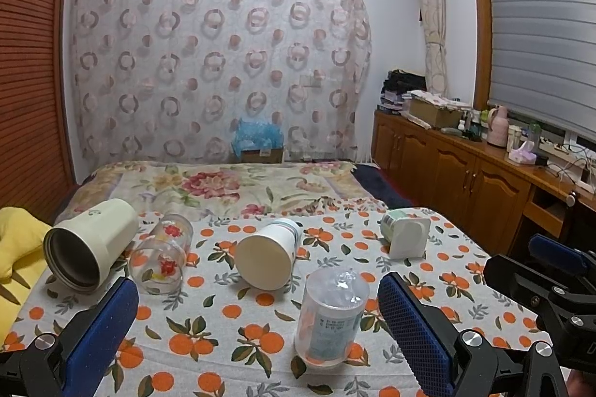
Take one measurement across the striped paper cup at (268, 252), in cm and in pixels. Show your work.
Actual size ≈ 7.1 cm
Edge pixels: (235, 244), (295, 259)
Apparent size = √((295 − 235)² + (259 − 244)²) = 62 px
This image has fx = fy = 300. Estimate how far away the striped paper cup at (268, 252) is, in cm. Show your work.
Distance = focal length × actual size / apparent size = 300 × 7.1 / 62 = 34.4 cm
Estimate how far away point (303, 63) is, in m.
2.08
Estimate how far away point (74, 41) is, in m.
1.72
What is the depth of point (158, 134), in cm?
213.6
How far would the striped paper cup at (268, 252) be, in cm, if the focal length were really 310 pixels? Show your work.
Distance = focal length × actual size / apparent size = 310 × 7.1 / 62 = 35.5 cm
